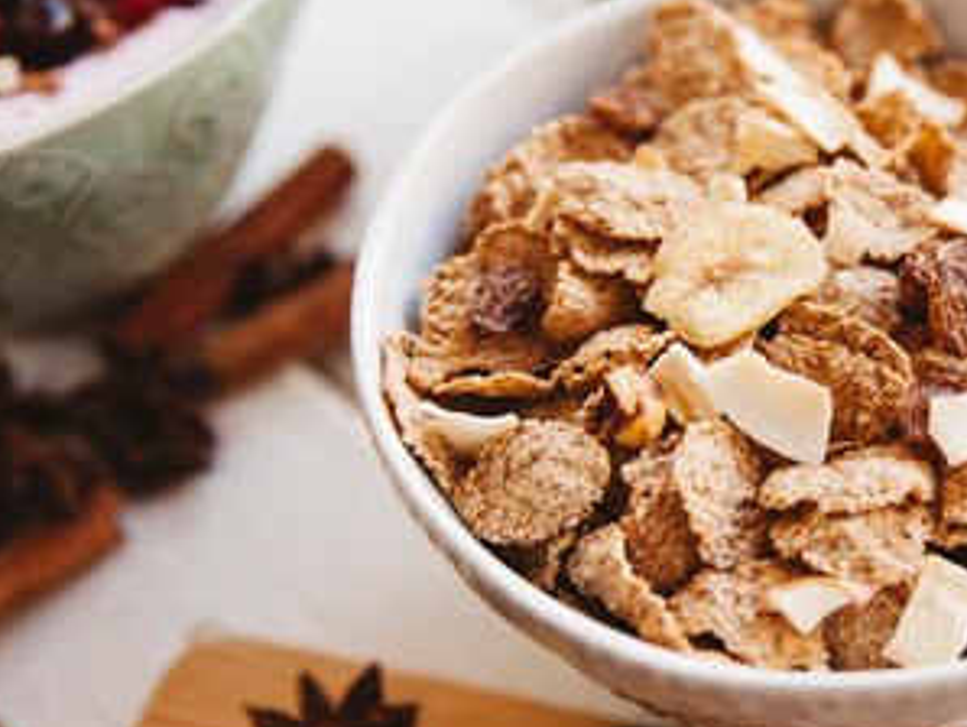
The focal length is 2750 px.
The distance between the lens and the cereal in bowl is 0.38m.
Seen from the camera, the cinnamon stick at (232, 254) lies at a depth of 0.49m.
